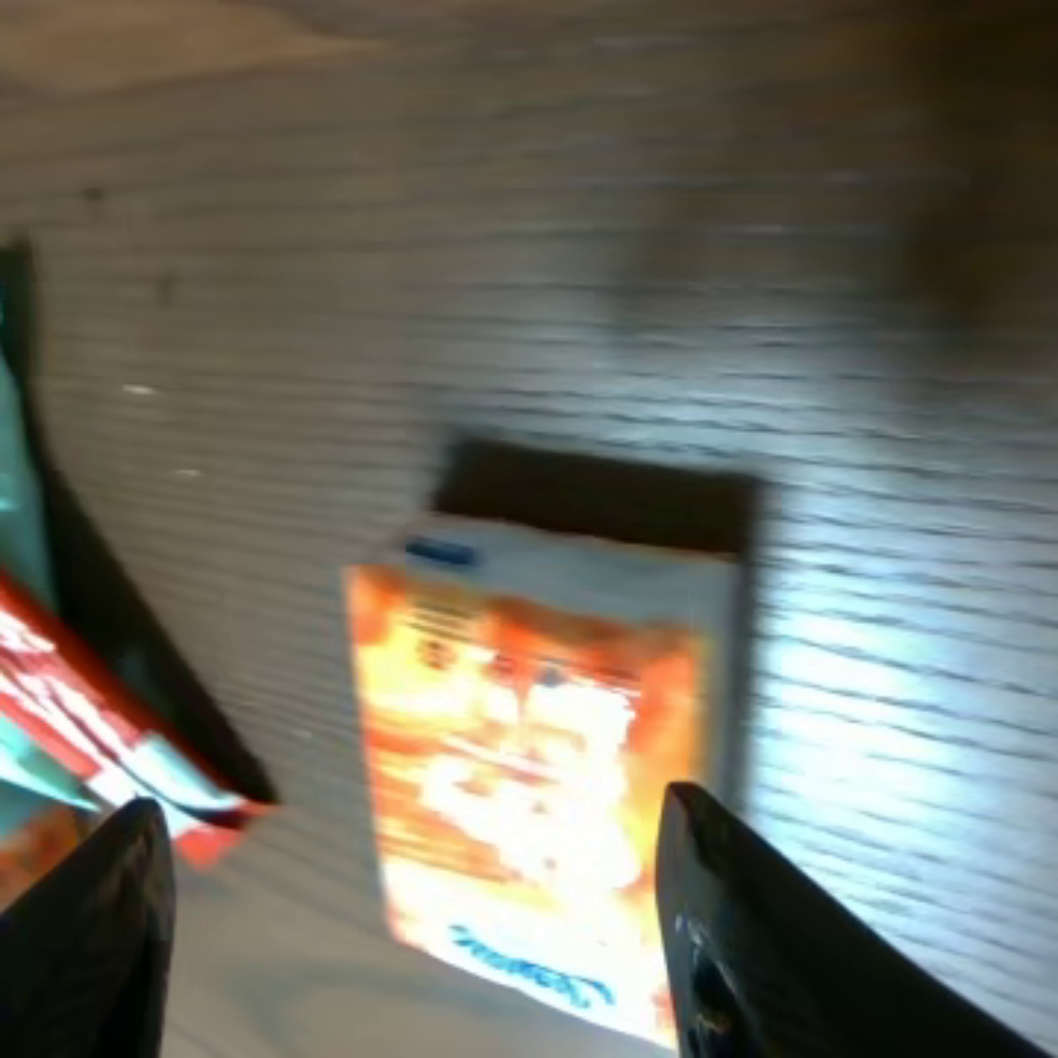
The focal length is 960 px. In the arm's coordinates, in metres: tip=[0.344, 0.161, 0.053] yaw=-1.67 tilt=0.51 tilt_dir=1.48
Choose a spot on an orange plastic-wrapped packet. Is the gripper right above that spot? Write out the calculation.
Orange plastic-wrapped packet: at (539, 645)
Going straight down, the gripper lands at: (537, 686)
Gap right in the image ≈ 0.000 m
Gap up in the image ≈ 0.005 m
Image right, in the arm's axes = (cos(yaw), sin(yaw)) = (cos(-1.67), sin(-1.67)) = (-0.099, -0.995)
Image up, in the arm's axes = (-sin(yaw), cos(yaw)) = (0.995, -0.099)
Move = gap right * image right + gap up * image up = 0.000 * (-0.099, -0.995) + 0.005 * (0.995, -0.099) = (0.005, 0.000) m
New position = tip + move = (0.344, 0.161) + (0.005, 0.000) = (0.349, 0.161) m
Length of the move = sqrt(0.005^2 + 0.000^2) = 0.005 m
Lined up (within 0.02 m)? 0.005 < 0.02, so yes
